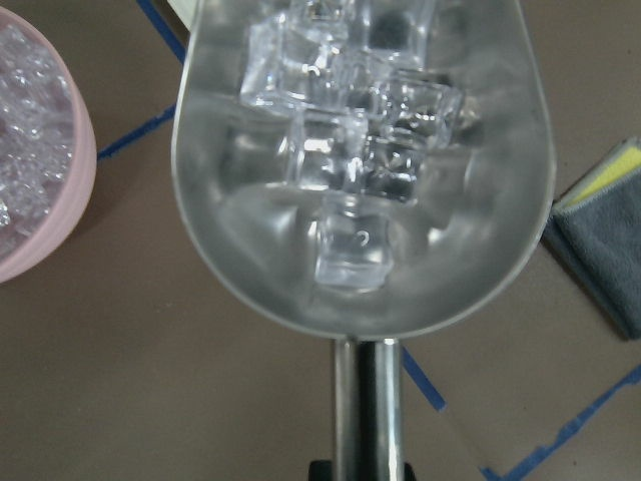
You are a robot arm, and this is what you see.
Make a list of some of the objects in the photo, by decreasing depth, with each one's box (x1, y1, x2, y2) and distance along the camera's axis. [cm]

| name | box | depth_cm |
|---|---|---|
| gray cloth | [544, 169, 641, 339] | 36.6 |
| pink bowl | [0, 7, 96, 283] | 29.1 |

